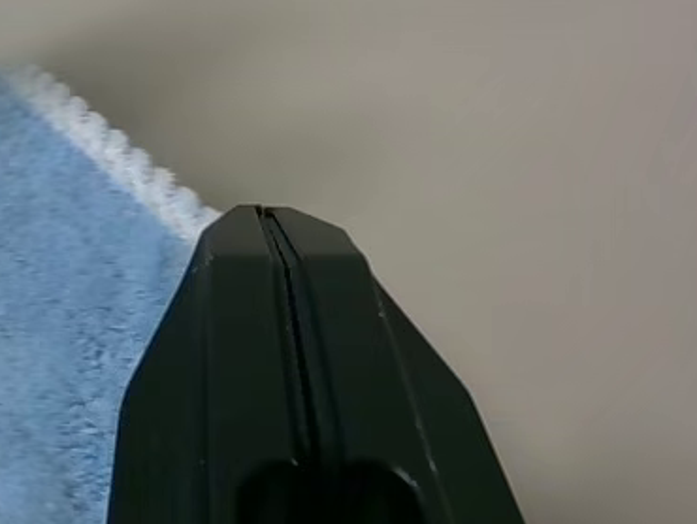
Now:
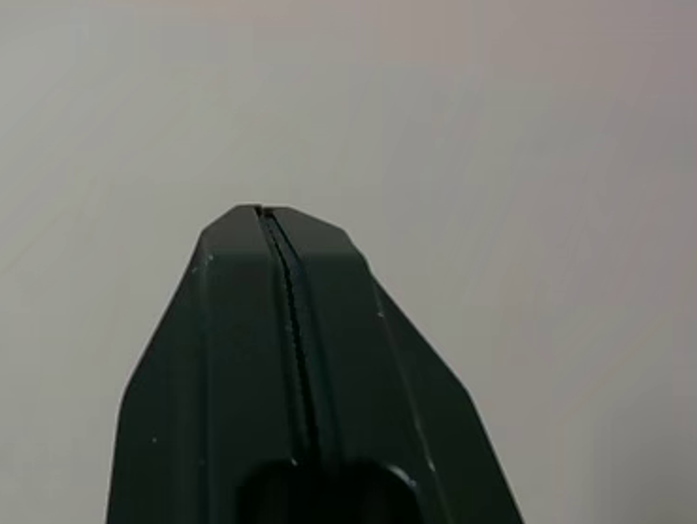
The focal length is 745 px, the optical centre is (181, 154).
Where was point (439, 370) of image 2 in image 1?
on the gripper
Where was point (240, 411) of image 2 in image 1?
on the gripper
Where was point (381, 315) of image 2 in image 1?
on the gripper
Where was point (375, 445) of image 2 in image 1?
on the gripper
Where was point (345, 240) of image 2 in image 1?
on the gripper
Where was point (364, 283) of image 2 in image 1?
on the gripper
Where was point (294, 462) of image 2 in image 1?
on the gripper
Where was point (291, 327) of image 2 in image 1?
on the gripper
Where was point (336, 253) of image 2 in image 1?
on the gripper
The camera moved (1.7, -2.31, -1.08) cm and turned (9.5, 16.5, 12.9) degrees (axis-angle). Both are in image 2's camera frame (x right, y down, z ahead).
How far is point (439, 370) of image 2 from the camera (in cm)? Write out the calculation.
In image 1: it moves with the camera, so can't triangulate
Estimated depth ≈ 6.8 cm
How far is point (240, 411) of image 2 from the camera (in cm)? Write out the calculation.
In image 1: it moves with the camera, so can't triangulate
Estimated depth ≈ 6.0 cm
